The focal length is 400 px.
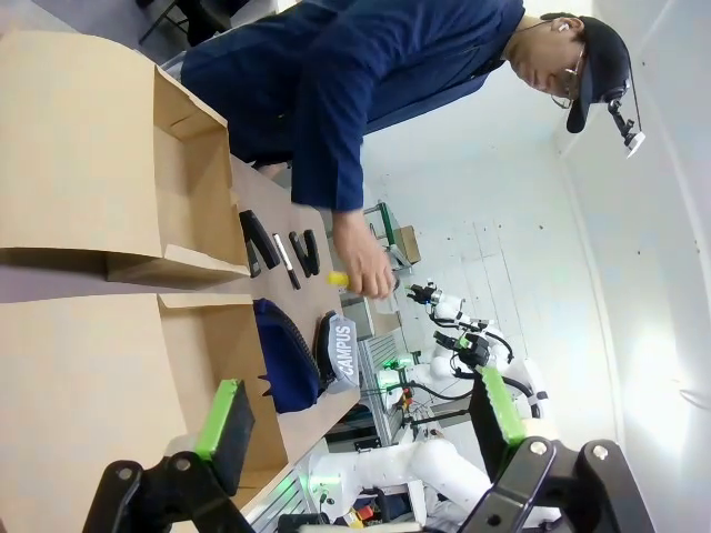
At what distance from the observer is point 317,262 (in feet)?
3.283

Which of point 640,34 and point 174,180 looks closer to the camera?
point 174,180

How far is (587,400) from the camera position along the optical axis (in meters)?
3.111

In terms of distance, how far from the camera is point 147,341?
31.2 centimetres

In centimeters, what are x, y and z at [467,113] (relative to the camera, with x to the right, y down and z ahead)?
(94.8, -134.4, 314.9)

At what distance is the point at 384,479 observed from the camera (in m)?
1.030

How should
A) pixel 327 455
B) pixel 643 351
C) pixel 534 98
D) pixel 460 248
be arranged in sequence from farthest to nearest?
pixel 460 248, pixel 534 98, pixel 643 351, pixel 327 455

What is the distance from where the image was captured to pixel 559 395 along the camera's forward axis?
320.6cm

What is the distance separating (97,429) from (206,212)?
0.377m

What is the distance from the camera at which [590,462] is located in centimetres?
8.4

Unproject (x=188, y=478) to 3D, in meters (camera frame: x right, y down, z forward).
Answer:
(-0.044, 0.055, 0.091)

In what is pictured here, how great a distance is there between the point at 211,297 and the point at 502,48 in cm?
66.7

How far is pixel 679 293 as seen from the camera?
2079mm

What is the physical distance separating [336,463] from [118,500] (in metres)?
1.121

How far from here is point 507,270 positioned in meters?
3.529

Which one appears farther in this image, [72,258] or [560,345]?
[560,345]

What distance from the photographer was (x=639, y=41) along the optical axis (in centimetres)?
184.4

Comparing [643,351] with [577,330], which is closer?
[643,351]

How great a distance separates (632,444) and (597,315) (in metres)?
1.238

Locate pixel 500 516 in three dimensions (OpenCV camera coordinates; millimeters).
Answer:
(32, 55, 74)

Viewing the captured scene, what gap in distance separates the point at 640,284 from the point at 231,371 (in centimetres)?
309.6

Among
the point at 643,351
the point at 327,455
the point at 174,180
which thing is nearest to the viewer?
the point at 174,180

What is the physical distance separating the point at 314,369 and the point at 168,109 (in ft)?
1.558
